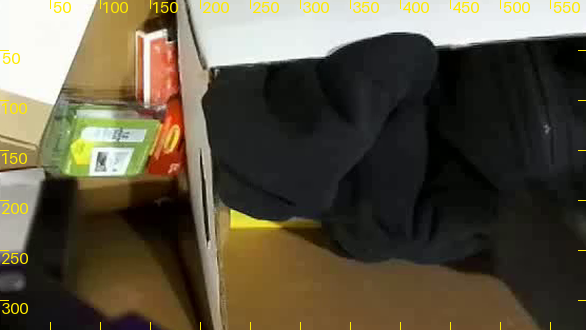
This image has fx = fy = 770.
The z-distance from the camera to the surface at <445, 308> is eighty-two centimetres.
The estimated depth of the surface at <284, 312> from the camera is seventy-nine centimetres.
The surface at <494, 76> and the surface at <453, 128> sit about five centimetres from each other.
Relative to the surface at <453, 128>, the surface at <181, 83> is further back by thirteen centimetres.
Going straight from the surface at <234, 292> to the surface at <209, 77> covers thirty-one centimetres.
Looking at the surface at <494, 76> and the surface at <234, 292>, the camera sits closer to the surface at <494, 76>.
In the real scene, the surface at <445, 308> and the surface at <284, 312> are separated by sixteen centimetres, point to point.
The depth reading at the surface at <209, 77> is fifty-seven centimetres.
